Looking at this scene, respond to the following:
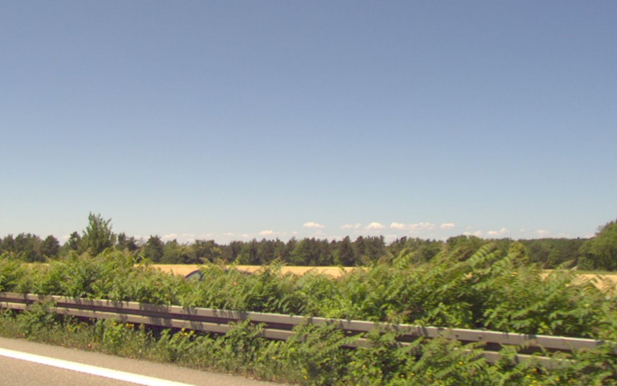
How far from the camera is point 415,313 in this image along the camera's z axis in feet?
21.2

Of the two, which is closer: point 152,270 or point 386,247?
point 386,247

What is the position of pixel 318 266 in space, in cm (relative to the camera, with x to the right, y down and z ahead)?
(11, 91, 790)

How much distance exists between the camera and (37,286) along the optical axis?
1016 cm

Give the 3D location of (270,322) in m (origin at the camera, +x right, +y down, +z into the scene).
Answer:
(-0.48, 1.55, 7.51)

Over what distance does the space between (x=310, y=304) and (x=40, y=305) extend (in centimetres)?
533

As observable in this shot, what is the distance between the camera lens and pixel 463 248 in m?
6.63

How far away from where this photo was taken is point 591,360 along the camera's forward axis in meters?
5.61

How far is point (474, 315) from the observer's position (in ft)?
20.9

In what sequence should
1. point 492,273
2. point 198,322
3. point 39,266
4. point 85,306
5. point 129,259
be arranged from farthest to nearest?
point 39,266 > point 129,259 > point 85,306 > point 198,322 > point 492,273

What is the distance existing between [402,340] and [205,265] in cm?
463

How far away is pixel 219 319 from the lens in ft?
26.2

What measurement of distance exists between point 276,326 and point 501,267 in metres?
2.62

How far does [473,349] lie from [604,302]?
4.04 ft

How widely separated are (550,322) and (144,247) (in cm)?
786

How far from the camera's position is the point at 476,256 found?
6.83 m

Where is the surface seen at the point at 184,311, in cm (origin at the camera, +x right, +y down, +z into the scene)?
(-169, 158, 816)

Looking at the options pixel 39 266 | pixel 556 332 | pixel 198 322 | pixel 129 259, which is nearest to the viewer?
pixel 556 332

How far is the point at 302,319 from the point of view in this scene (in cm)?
708

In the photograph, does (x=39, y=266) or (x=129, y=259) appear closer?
(x=129, y=259)

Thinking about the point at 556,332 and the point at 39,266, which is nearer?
the point at 556,332

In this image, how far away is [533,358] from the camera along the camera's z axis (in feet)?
18.9

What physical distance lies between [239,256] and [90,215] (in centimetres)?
3808
